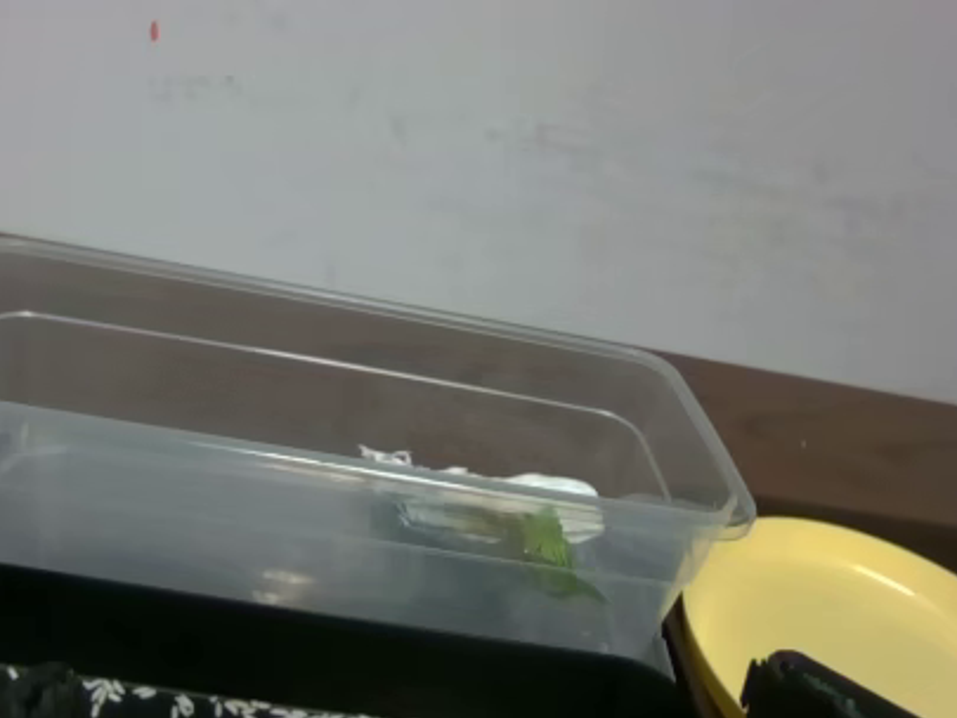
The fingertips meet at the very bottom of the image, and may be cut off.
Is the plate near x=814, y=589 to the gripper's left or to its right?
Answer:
right
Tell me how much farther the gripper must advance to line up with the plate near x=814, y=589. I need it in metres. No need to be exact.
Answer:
0.24
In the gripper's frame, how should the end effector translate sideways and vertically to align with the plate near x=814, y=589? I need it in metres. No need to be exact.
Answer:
0.20 to the right; 0.17 down
